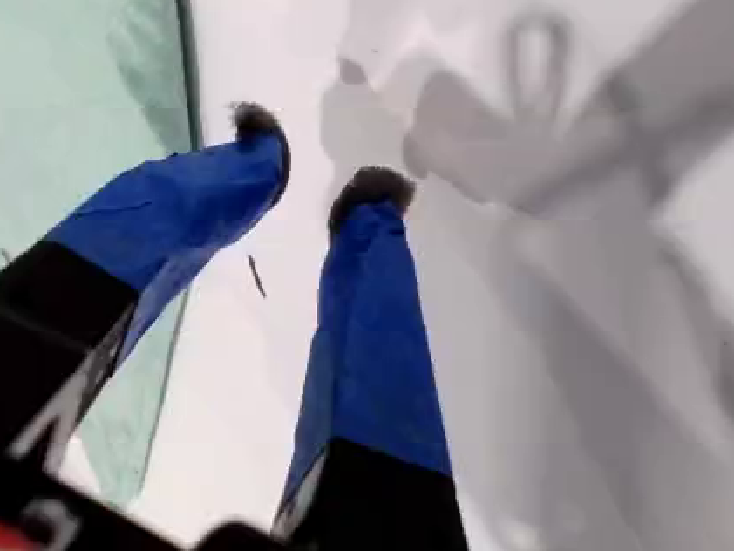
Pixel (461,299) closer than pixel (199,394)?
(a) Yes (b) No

(a)

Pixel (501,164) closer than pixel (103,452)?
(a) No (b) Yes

(b)

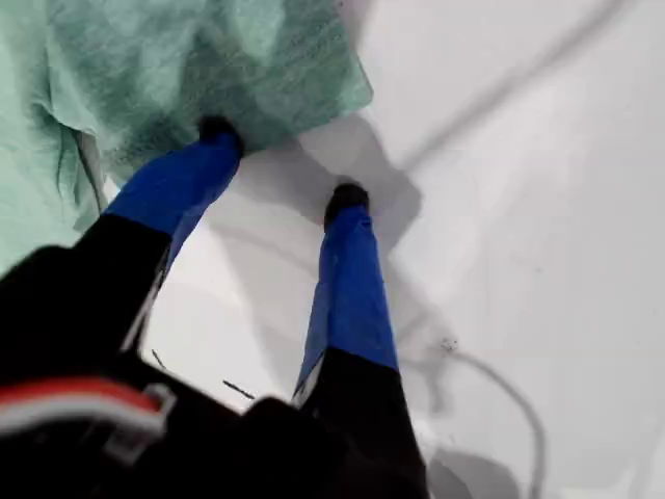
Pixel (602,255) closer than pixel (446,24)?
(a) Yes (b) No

(b)

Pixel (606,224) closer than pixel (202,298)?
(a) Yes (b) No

(a)

